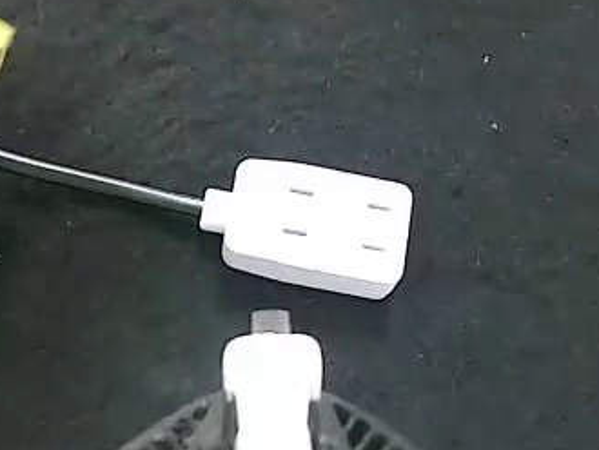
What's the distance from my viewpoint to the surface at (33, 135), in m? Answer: 0.232 m.
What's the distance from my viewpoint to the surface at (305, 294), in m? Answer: 0.230 m.
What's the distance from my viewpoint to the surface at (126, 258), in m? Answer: 0.226 m.
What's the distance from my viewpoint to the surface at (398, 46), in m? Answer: 0.255 m.
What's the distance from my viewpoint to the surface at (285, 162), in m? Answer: 0.221 m.
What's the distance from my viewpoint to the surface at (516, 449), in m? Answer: 0.226 m.
